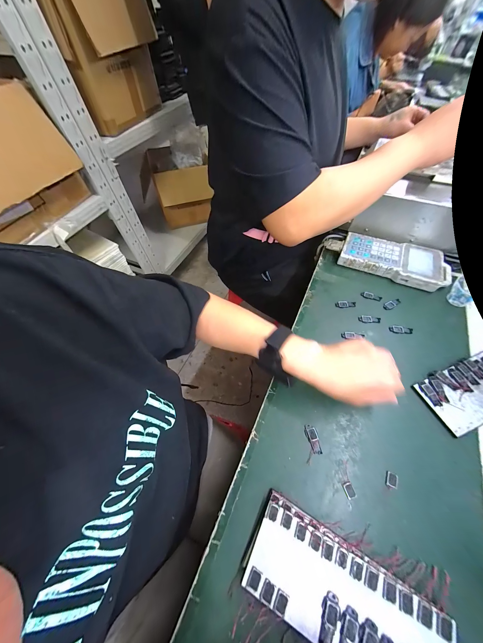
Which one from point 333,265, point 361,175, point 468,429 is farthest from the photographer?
point 333,265

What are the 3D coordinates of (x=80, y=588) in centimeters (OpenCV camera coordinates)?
(-13.8, 22.8, 17.9)

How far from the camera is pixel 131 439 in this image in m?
0.212

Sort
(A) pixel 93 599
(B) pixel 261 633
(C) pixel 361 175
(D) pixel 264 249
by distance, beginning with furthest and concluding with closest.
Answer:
1. (D) pixel 264 249
2. (C) pixel 361 175
3. (B) pixel 261 633
4. (A) pixel 93 599

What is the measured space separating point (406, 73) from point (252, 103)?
6.155 ft

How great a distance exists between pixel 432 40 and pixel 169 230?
6.637 feet

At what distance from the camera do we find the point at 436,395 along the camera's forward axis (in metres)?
0.326

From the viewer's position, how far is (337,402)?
334 millimetres

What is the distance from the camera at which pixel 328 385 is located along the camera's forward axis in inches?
10.70

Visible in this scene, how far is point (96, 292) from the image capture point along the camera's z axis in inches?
6.78

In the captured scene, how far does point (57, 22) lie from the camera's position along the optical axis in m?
0.500

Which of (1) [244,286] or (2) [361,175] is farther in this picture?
(1) [244,286]

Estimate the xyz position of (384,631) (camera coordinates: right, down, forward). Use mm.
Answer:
(142, 309, 208)

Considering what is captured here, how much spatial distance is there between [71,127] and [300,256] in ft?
2.480

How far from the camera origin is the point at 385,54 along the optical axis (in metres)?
0.871

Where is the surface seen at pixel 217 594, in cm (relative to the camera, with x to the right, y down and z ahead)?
(-2.7, 31.0, 23.7)

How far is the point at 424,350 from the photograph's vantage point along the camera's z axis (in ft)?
1.218

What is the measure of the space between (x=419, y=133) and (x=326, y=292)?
1.030ft

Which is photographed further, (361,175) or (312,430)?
(361,175)

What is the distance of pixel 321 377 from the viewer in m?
0.273

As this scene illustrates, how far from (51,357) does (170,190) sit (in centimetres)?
120.8

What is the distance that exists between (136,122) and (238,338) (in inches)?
36.41

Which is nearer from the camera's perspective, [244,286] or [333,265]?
[333,265]
